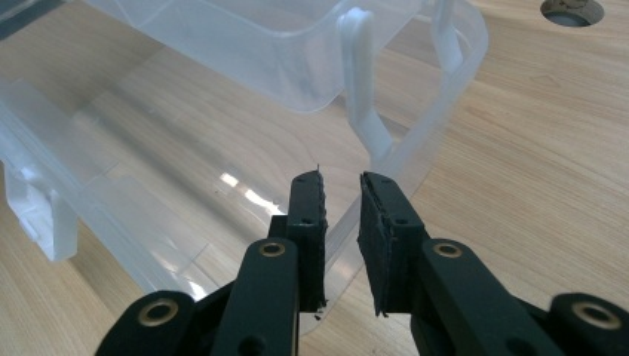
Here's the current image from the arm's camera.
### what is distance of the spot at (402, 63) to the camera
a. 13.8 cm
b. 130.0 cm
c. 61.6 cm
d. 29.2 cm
d. 29.2 cm

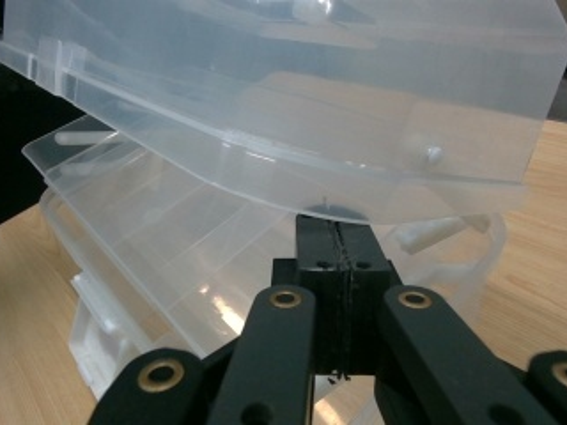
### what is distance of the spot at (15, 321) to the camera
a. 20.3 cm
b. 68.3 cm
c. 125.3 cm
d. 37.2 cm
d. 37.2 cm

